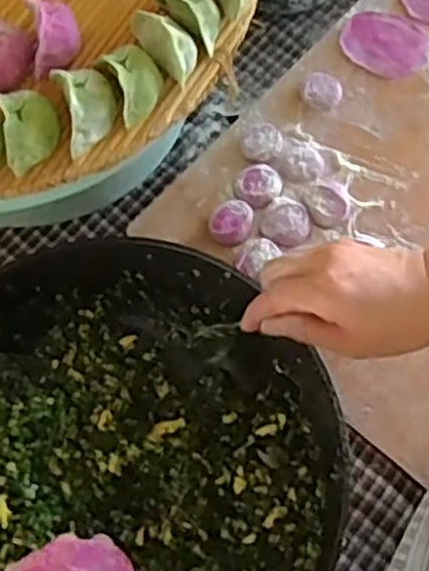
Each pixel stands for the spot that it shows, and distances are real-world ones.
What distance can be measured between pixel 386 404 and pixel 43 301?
0.917 feet

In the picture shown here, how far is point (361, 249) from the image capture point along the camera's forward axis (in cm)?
45.7

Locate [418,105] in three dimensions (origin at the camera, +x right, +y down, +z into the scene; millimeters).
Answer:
(191, -169, 674)

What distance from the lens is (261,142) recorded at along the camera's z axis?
0.669 m

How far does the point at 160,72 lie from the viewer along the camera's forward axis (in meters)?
0.507

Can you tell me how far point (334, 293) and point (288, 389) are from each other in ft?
0.480

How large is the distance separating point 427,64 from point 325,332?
35.7 centimetres

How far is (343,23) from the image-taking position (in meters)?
0.715

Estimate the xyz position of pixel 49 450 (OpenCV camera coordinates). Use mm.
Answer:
(-120, 119, 570)

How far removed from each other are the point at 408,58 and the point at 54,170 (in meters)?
0.375

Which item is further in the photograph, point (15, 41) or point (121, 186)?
point (121, 186)

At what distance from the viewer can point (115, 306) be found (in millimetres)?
609

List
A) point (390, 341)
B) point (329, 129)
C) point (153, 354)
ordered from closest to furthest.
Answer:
point (390, 341)
point (153, 354)
point (329, 129)

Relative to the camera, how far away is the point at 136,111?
50.1 cm

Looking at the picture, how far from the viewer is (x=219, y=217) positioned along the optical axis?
0.642 m

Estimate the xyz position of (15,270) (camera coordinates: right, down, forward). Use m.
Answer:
(-0.147, -0.013, 0.568)

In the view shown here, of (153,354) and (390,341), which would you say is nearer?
(390,341)

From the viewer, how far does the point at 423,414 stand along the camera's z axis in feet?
1.906

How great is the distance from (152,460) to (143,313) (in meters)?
0.118

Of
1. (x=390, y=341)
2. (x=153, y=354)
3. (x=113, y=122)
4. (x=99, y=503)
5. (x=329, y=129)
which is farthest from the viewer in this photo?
(x=329, y=129)

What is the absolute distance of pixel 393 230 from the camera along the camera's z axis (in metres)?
0.635

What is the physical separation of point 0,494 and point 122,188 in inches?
11.04

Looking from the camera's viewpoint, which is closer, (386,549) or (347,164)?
(386,549)
